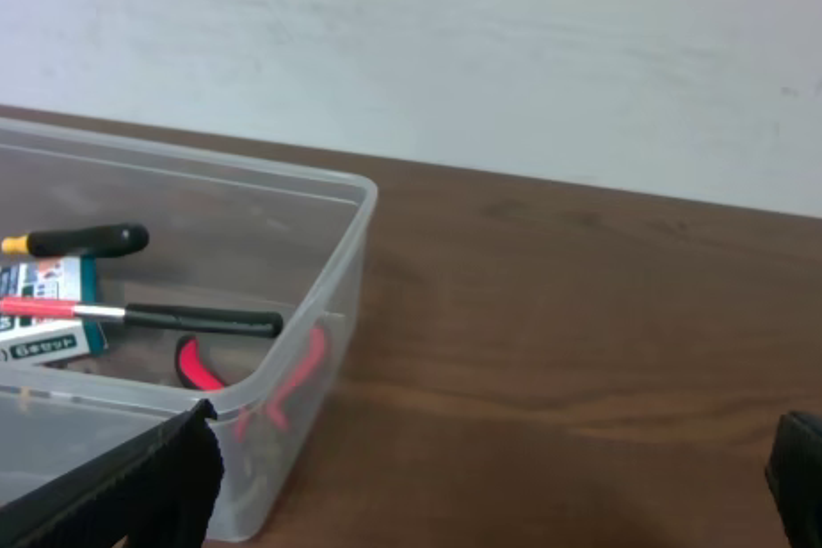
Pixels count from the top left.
The box @ [255, 223]: still ahead of the fingertips after they advance 7 inches in the direction they face?
Answer:
yes
My fingers vs the box @ [255, 223]: how far apart, left to right (inches)?
Answer:
5.8 inches left.
